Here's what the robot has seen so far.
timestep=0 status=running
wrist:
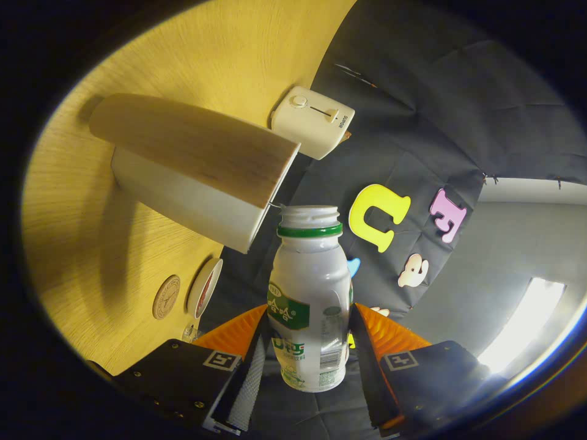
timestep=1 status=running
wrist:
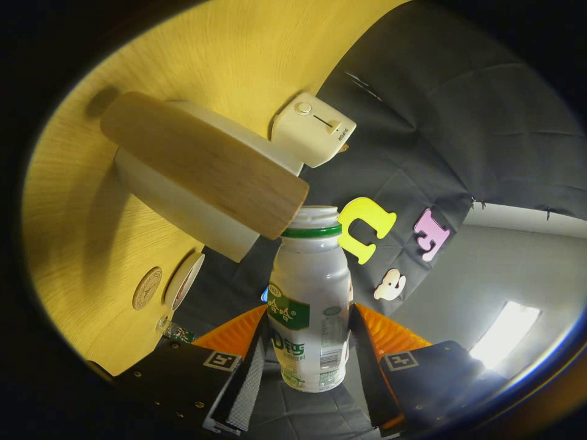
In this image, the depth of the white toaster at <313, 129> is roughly 48.1 cm.
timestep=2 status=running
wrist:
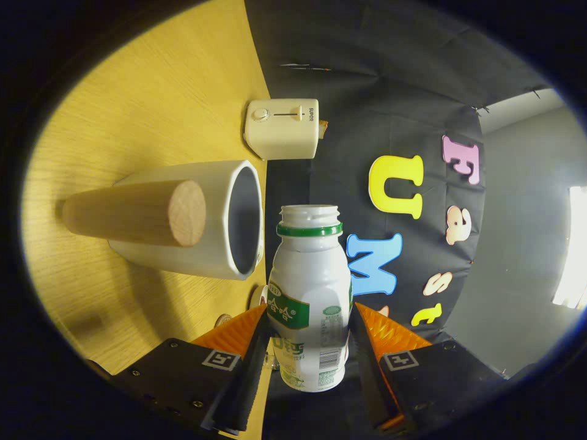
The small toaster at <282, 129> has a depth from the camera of 48.0 cm.
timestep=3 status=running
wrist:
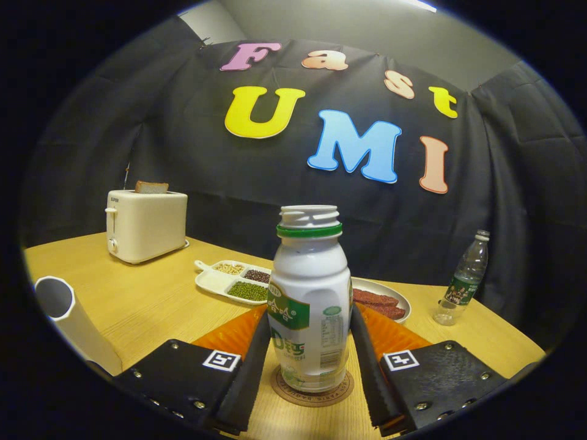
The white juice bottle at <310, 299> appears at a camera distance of 9.7 cm.
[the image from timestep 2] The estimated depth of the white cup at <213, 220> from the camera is 9.2 cm.
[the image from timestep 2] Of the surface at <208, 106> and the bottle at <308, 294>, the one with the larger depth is the surface at <208, 106>.
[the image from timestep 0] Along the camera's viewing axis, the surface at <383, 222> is 106.0 cm out.
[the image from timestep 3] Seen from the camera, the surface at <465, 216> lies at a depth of 68.0 cm.
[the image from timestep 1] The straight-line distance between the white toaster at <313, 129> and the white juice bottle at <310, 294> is 50.0 cm.
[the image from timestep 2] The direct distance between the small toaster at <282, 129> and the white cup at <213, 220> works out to 47.5 cm.
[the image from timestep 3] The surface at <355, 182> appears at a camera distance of 75.0 cm.
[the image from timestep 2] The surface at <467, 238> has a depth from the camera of 97.4 cm.
